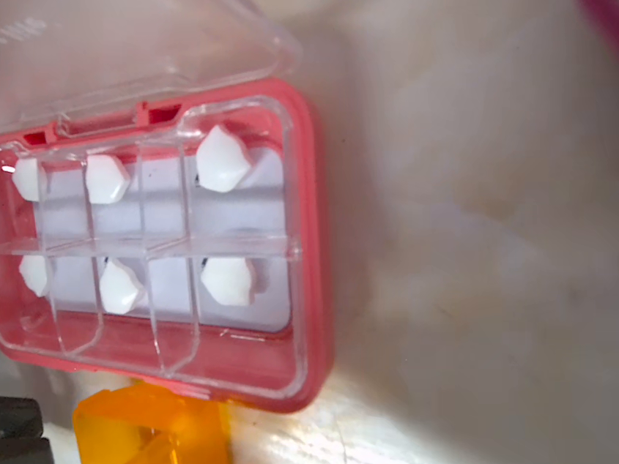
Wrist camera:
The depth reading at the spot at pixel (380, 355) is 11.8 centimetres.
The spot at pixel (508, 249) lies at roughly 10.7 centimetres from the camera.
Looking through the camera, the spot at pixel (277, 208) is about 11.9 centimetres away.
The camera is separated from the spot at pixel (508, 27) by 10.3 centimetres.
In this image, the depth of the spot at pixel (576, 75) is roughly 10.1 centimetres.
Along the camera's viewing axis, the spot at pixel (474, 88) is 10.6 centimetres out.
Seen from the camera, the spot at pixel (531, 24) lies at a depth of 10.2 centimetres.
